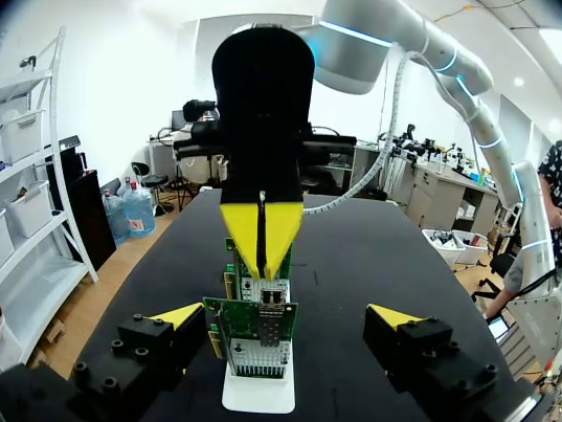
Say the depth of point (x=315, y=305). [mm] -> about 318 mm
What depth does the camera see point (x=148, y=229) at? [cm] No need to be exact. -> about 176 cm
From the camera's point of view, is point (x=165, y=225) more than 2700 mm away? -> no
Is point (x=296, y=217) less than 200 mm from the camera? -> yes
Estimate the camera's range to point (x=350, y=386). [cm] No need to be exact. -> about 19 cm
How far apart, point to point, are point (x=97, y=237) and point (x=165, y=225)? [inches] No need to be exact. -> about 29 in
